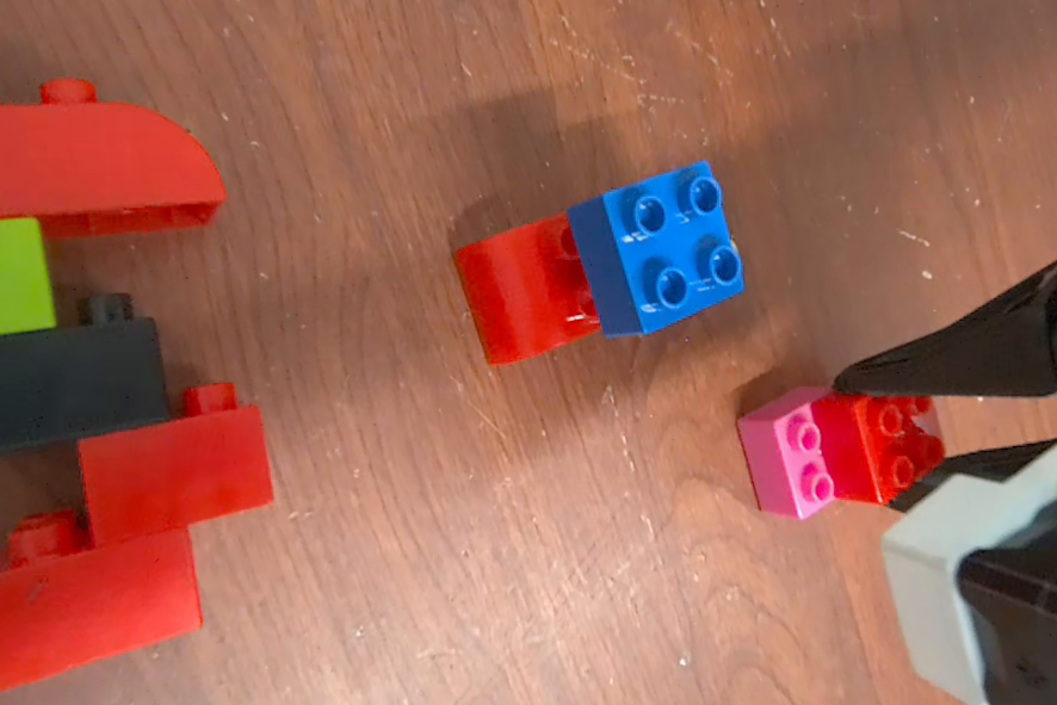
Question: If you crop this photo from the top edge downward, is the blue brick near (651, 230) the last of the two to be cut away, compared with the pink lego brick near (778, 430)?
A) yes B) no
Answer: B)

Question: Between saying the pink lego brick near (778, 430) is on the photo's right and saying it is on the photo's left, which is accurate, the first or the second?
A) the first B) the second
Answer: A)

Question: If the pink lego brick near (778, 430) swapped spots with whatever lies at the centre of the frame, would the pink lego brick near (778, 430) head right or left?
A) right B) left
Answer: B)

